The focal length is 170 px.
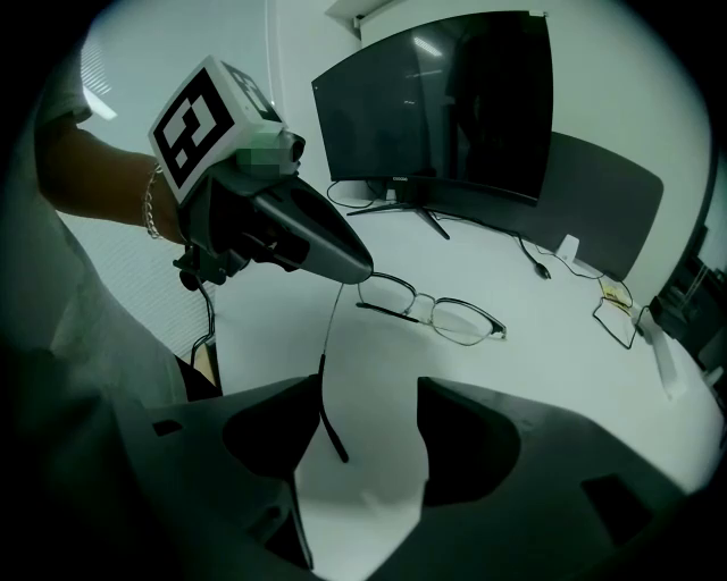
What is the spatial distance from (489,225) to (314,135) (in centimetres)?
81.6

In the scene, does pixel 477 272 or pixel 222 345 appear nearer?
pixel 222 345

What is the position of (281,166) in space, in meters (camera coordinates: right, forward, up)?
(-0.066, 0.109, 0.099)

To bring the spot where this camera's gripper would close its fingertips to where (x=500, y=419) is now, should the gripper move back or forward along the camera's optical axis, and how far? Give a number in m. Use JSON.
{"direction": "back", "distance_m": 0.070}

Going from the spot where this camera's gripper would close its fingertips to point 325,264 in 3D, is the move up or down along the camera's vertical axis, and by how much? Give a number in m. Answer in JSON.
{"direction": "up", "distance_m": 0.073}

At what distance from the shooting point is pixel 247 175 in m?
0.085

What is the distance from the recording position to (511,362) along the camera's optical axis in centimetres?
13.9

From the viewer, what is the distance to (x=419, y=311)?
20.8 centimetres

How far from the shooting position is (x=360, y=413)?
0.127 meters

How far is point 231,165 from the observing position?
0.077 meters

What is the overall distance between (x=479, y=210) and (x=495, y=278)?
10.45 inches

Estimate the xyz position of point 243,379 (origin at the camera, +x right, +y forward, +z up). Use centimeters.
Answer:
(-13.6, 15.7, -9.7)

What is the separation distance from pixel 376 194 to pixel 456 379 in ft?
1.959

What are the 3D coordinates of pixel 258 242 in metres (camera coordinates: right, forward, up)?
(-0.078, 0.111, 0.037)

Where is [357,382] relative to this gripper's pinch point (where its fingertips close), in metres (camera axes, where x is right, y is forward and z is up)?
(-0.001, 0.043, -0.031)

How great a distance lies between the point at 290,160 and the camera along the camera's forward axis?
0.114 meters

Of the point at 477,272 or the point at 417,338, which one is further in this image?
the point at 477,272

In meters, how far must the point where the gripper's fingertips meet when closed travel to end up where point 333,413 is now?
0.058

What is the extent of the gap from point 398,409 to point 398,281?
0.173m

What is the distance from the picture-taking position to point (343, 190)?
2.445 ft

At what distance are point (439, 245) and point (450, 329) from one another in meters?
0.210

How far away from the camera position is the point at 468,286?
231 mm

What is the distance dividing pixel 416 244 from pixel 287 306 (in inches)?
10.63

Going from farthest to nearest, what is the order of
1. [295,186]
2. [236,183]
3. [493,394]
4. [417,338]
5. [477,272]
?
[477,272] → [417,338] → [295,186] → [236,183] → [493,394]

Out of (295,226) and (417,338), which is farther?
(417,338)

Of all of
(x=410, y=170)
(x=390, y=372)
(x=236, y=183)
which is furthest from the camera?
(x=410, y=170)

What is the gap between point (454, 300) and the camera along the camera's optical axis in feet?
0.702
